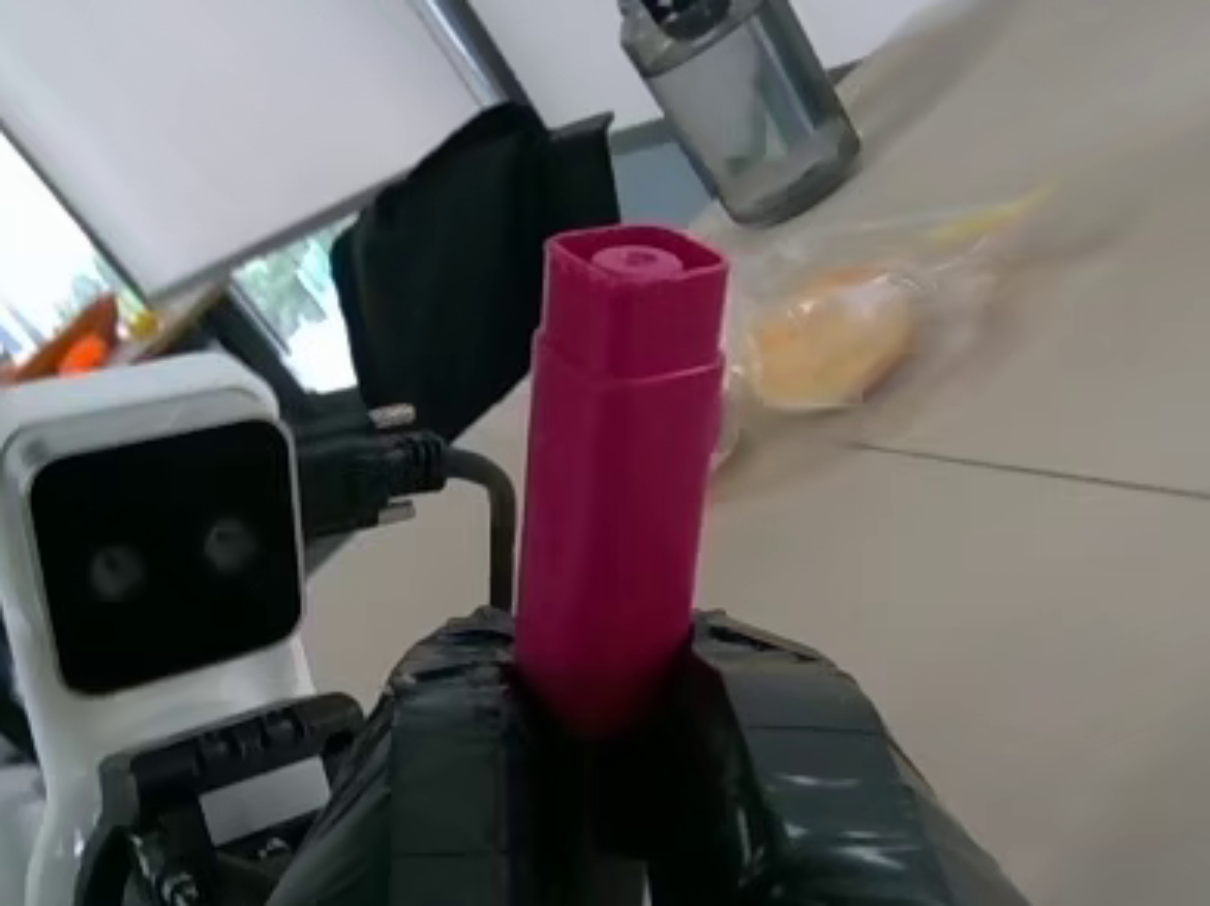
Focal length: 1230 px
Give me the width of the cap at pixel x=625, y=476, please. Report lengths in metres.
0.012 m
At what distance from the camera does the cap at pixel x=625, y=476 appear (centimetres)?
7.7 cm
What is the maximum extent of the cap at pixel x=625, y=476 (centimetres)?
3.4 cm
